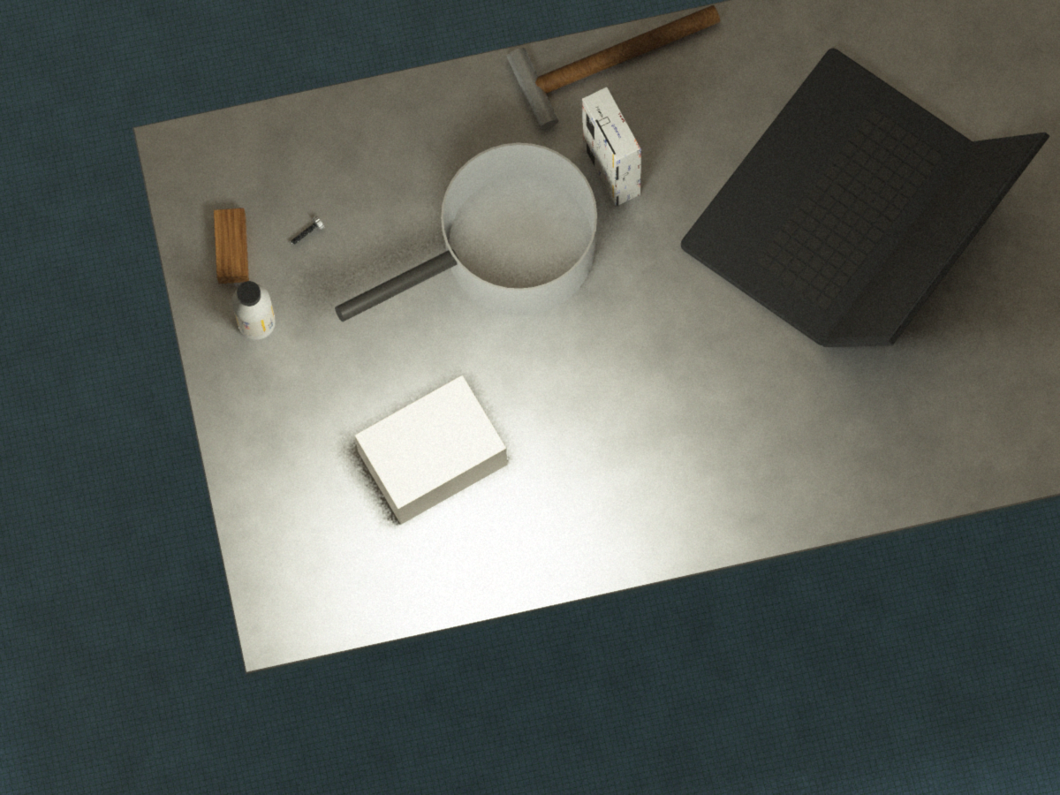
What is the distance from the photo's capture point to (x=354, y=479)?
5507 millimetres

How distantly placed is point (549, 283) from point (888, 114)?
1.723 feet

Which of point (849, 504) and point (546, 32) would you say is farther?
point (546, 32)

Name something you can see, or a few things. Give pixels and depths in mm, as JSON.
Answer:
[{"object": "box", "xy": [611, 146], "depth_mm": 5437}, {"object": "hammer", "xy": [598, 62], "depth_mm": 5635}]

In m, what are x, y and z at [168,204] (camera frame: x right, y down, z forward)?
(-0.474, -0.253, 5.617)

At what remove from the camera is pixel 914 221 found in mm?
5573

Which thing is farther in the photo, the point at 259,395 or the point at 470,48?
the point at 470,48

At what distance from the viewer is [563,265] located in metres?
5.579

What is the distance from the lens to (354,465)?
5.513m

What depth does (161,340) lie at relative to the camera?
6.405 meters

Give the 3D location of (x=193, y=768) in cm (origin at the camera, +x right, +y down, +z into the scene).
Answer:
(-48.9, 53.8, 622.2)

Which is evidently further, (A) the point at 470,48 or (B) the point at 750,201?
(A) the point at 470,48

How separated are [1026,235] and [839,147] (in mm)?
270

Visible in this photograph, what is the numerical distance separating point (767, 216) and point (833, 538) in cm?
43.7

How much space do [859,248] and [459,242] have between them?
0.520 m

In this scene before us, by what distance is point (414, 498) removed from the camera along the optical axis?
541.5cm

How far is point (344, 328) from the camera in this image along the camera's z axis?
18.257 feet

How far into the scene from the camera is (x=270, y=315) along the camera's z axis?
5.514m
